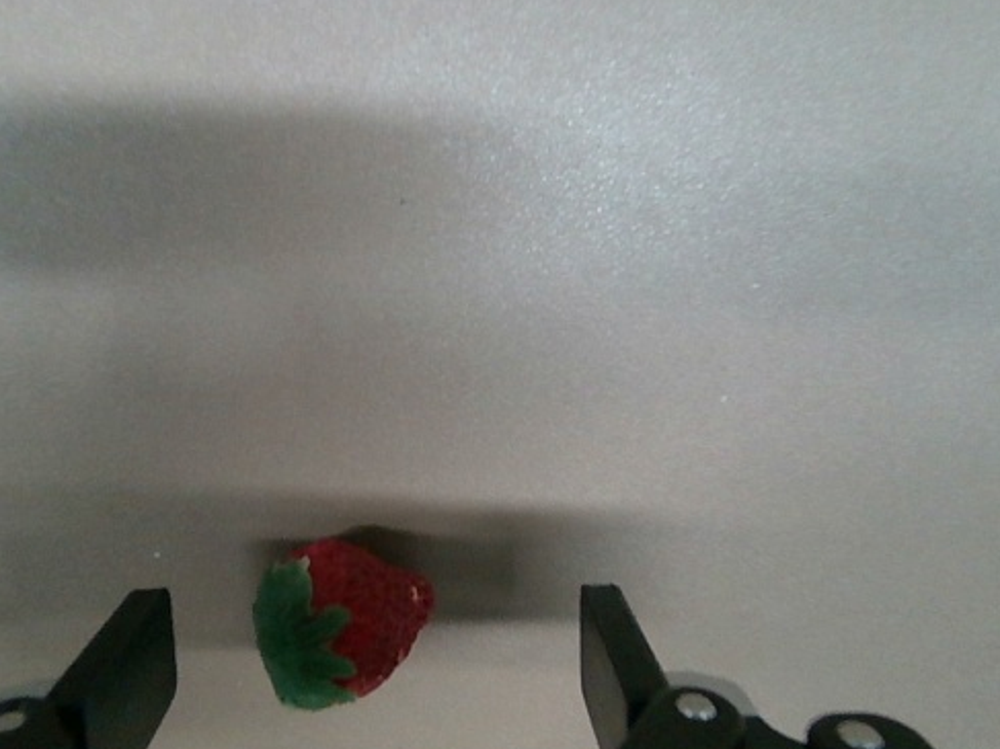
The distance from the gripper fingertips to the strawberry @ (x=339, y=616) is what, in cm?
1.1 centimetres
